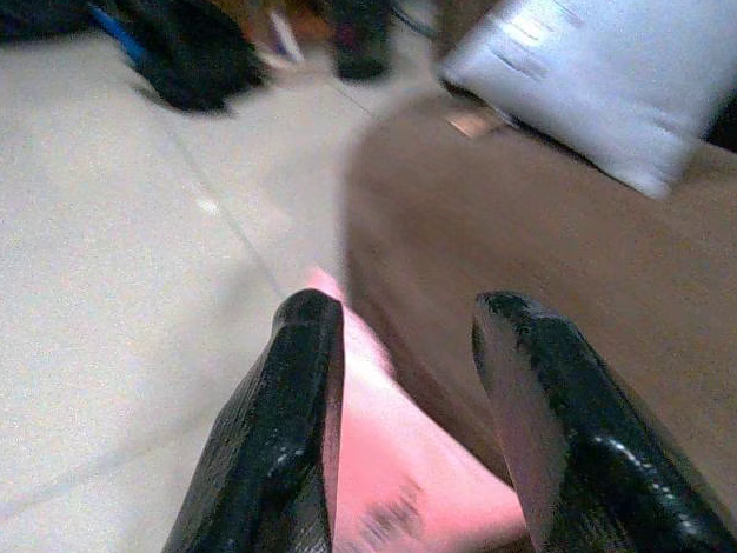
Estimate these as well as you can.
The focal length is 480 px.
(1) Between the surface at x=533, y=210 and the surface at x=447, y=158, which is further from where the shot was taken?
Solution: the surface at x=447, y=158
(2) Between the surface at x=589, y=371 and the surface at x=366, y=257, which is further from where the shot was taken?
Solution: the surface at x=366, y=257
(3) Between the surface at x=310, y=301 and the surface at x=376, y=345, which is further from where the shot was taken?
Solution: the surface at x=376, y=345
